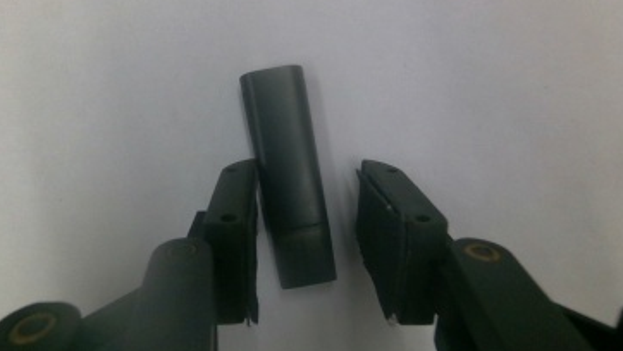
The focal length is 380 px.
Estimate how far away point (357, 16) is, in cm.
11.4
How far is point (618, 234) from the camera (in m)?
0.106
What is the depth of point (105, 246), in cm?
11.3
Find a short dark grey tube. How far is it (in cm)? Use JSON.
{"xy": [274, 86], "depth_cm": 9.0}
